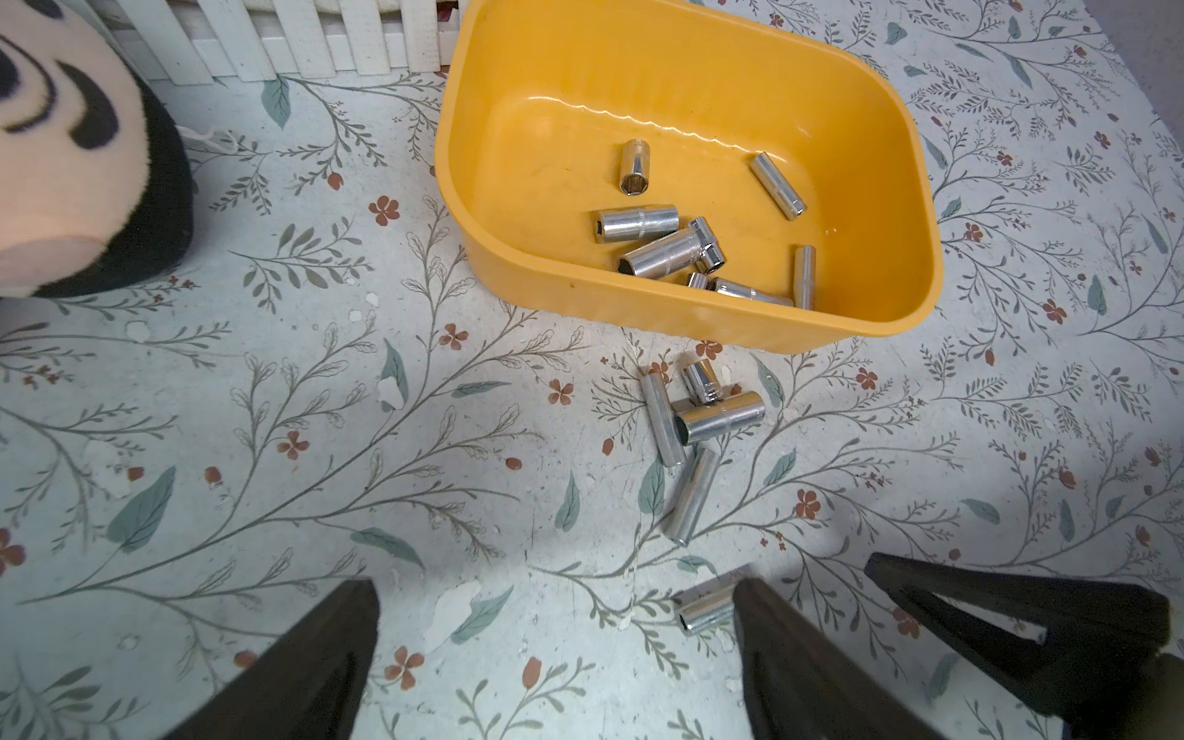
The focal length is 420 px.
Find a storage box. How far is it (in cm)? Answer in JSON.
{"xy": [573, 78], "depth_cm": 25.4}
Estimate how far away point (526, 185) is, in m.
0.245
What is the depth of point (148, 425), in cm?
18.2
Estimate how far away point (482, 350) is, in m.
0.217
